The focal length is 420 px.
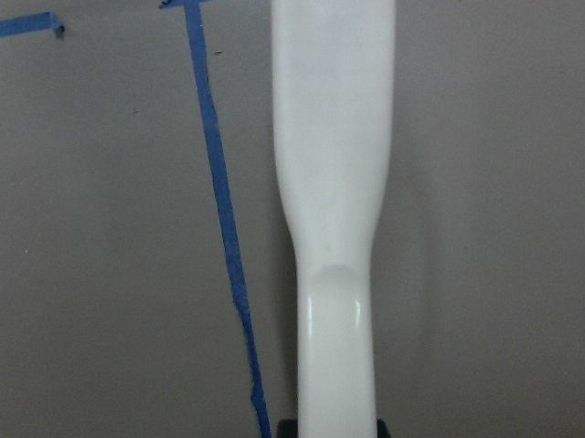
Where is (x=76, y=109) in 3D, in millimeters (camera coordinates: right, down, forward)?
(-137, -69, 267)

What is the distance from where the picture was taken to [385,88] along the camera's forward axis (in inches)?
6.11

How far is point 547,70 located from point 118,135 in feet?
0.907

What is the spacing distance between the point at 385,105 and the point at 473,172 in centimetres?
14.3

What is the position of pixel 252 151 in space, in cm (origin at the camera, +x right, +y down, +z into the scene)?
(-2.6, -4.3, 26.9)

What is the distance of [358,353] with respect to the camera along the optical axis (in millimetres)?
145

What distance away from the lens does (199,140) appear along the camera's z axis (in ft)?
0.881

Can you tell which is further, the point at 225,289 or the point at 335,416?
the point at 225,289

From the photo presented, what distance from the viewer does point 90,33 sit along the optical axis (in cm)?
26.4

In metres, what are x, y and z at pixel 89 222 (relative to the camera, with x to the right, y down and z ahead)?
(-0.131, 0.003, 0.270)

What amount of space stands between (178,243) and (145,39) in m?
0.130

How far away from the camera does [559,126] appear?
0.271 m

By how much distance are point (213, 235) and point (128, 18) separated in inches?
5.76

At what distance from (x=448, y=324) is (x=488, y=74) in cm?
16.3

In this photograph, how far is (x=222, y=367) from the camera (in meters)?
0.275

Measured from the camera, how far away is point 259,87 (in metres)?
0.267

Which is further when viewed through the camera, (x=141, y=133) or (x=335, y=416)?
(x=141, y=133)

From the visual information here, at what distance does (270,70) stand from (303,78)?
126 mm

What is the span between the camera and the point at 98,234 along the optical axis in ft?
0.888

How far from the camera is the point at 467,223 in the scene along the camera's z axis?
0.273 meters
